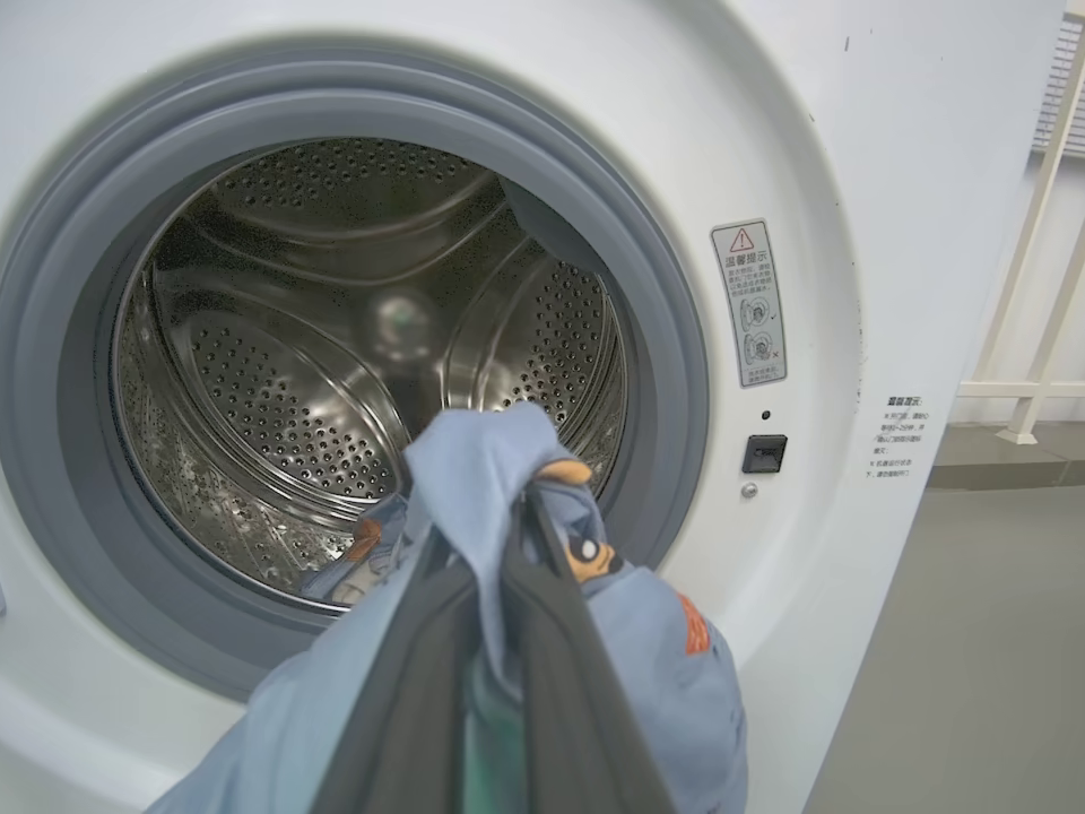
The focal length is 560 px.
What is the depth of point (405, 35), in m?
0.21
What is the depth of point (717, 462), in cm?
30.8
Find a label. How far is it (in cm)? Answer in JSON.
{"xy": [741, 241], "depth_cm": 26.6}
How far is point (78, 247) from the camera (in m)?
0.22
